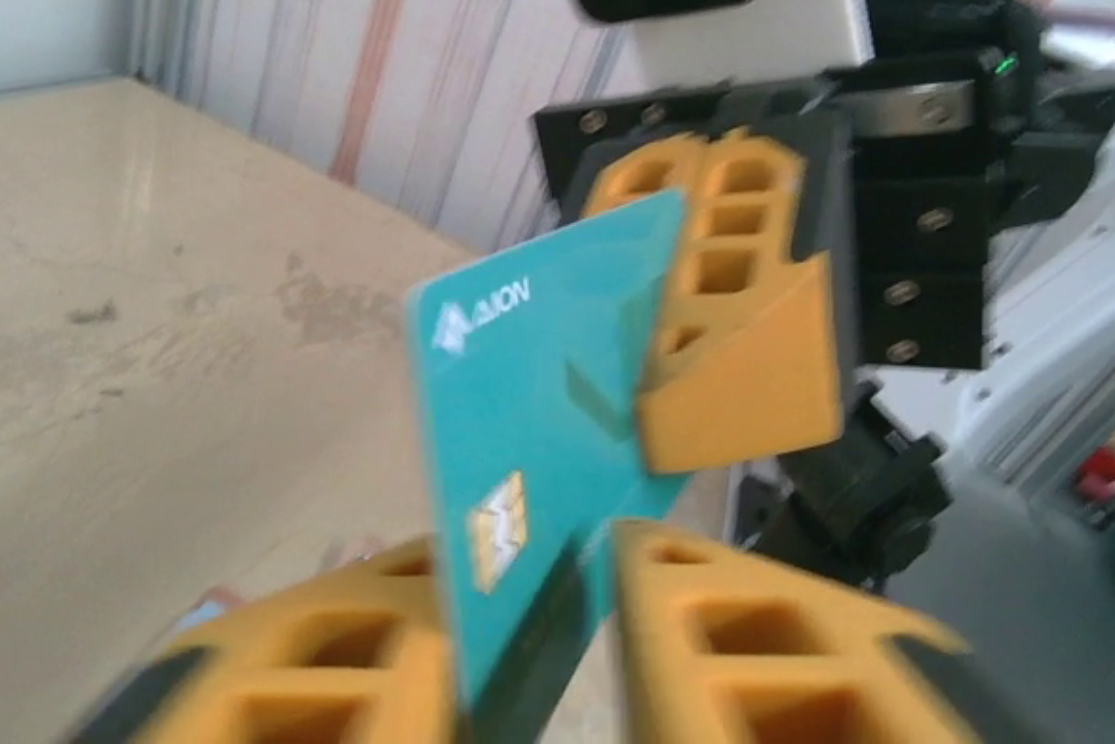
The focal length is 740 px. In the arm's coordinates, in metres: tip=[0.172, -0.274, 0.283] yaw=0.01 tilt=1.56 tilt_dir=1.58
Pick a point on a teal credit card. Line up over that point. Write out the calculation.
Teal credit card: at (541, 383)
Spot straight below the gripper: (539, 553)
Error right in the image ≈ -0.008 m
Error up in the image ≈ 0.003 m
Image right, in the arm's axes = (cos(yaw), sin(yaw)) = (cos(0.01), sin(0.01)) = (1.000, 0.010)
Image up, in the arm's axes = (-sin(yaw), cos(yaw)) = (-0.010, 1.000)
Move = error right · image right + error up · image up = -0.008 · (1.000, 0.010) + 0.003 · (-0.010, 1.000) = (-0.008, 0.003) m
Goal = tip + move = (0.172, -0.274) + (-0.008, 0.003) = (0.164, -0.271) m
Length of the move = √((-0.008)² + 0.003²) = 0.009 m
Lined up before the move (within 0.02 m)? 0.009 < 0.02, so yes
